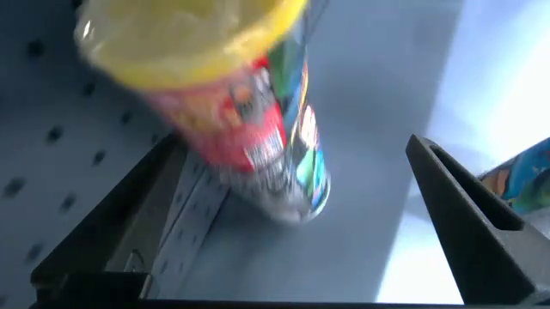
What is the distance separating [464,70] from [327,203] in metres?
0.197

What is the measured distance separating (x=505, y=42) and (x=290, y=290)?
0.323 m

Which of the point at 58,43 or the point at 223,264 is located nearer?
the point at 58,43

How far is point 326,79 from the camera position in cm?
29.3

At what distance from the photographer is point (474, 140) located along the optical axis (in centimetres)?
24.7

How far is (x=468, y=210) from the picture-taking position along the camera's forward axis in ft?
0.280

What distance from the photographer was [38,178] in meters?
0.115

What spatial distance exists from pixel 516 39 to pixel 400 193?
0.213m

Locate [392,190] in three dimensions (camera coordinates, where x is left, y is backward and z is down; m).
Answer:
(-0.100, -0.237, 0.027)

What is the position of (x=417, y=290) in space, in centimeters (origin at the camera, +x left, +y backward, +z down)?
(-10.4, -20.2, 9.6)

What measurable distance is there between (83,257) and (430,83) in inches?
12.14

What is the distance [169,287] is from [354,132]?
21.0cm

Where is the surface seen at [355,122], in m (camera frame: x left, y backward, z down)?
(-0.078, -0.270, -0.035)

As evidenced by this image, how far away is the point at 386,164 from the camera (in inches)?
9.76

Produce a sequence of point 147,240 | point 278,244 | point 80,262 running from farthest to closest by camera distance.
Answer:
point 278,244 > point 147,240 > point 80,262

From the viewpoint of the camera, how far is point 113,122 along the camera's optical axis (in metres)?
0.138

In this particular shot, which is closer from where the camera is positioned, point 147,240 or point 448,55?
point 147,240

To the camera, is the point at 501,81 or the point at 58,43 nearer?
the point at 58,43

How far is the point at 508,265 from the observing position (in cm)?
7.0

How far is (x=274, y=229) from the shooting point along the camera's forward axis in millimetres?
241

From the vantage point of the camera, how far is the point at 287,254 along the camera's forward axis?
0.755 feet

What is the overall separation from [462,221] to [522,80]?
26.5 cm

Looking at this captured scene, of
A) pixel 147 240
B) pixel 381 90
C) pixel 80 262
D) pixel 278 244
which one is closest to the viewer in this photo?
pixel 80 262
